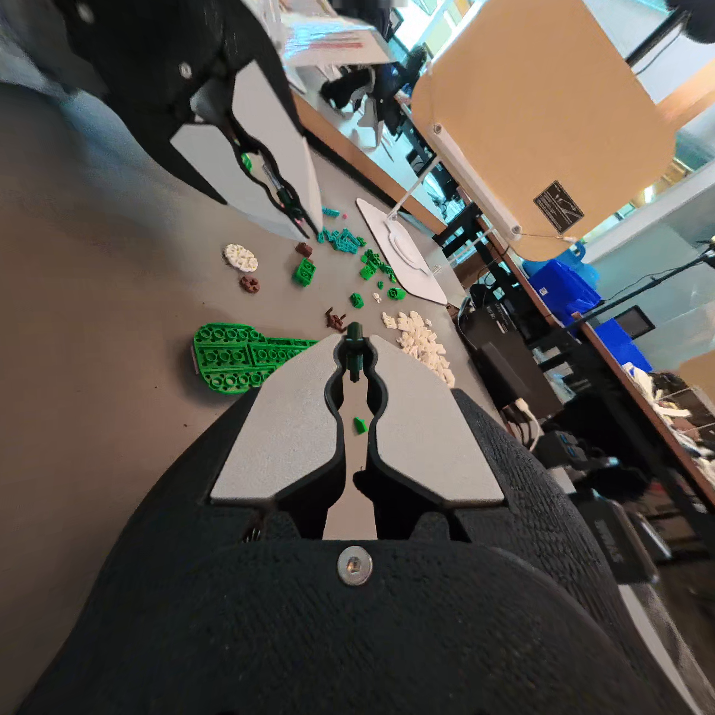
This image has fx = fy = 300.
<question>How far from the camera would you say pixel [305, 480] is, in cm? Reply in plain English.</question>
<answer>Approximately 7 centimetres.</answer>
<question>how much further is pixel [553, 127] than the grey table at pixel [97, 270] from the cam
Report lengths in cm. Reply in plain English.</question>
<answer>About 26 centimetres further away.</answer>
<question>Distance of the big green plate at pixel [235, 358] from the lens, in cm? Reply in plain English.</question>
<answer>It's about 19 centimetres away.</answer>
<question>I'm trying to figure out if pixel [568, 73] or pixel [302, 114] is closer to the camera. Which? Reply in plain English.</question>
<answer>It looks like pixel [568, 73] is nearer.</answer>
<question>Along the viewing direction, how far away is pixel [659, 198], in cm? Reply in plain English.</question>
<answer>299 centimetres.</answer>
